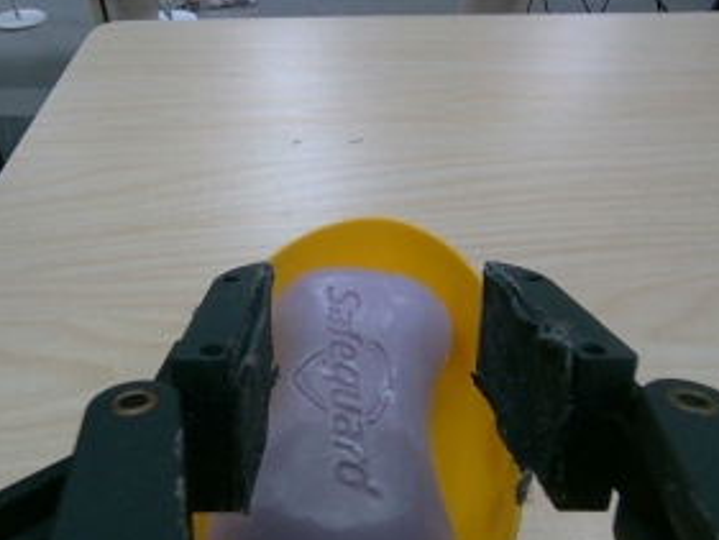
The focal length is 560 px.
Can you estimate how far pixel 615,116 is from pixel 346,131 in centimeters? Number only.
17.4

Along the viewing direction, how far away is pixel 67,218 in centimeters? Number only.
25.0

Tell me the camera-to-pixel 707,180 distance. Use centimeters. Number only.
31.0

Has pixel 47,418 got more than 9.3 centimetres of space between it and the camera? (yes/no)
Yes

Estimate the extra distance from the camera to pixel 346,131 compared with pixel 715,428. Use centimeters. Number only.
26.1

